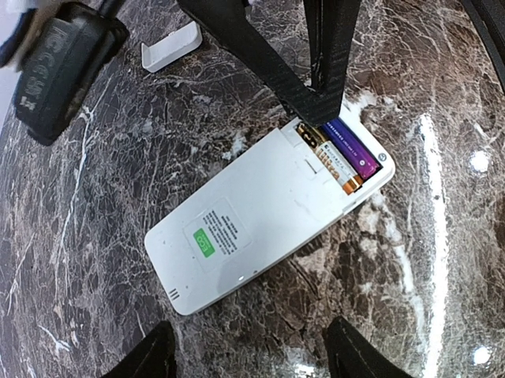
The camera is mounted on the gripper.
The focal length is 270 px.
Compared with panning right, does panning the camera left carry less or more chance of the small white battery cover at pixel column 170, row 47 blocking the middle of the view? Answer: More
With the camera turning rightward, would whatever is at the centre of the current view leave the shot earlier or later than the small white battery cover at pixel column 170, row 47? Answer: Later
